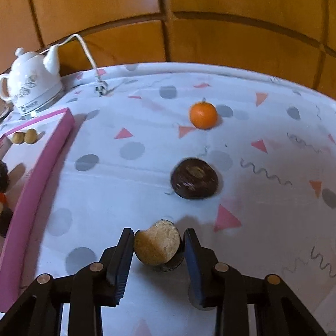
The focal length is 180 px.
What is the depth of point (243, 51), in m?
0.29
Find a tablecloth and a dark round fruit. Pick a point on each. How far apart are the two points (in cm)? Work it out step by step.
Tablecloth: at (278, 215), depth ≈ 14.5 cm
Dark round fruit: at (195, 178), depth ≈ 15.4 cm
Gap in the image plane ≈ 9.3 cm
Depth gap = 15.4 − 14.5 = 0.9 cm
Distance = √(gap in the image plane² + depth gap²) = √(9.3² + 0.9²) = 9.3 cm
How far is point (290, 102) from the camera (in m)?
0.23
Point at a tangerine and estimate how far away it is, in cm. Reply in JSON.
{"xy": [203, 115], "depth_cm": 21.3}
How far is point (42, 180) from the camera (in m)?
0.18
